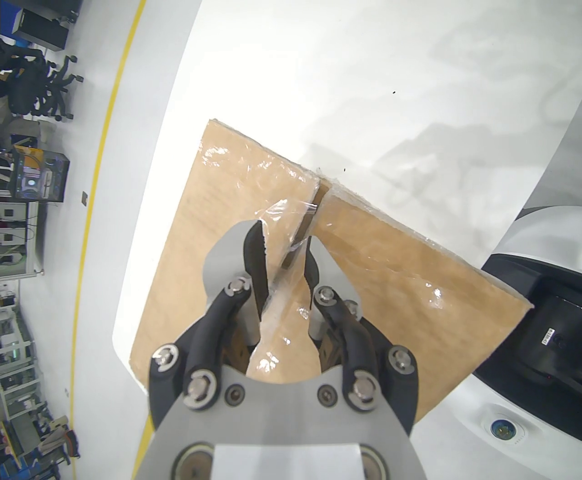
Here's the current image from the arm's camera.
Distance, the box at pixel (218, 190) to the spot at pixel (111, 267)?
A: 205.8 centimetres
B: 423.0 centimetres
A

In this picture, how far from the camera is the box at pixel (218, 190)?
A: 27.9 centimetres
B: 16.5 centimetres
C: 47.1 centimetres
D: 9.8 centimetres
B

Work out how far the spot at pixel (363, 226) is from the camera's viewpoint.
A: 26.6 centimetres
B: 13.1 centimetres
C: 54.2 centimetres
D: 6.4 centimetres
B

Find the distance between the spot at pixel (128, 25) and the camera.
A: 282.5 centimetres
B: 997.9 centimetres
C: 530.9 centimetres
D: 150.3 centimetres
D

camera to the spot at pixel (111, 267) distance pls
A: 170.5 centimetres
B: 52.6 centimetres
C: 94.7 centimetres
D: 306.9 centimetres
A

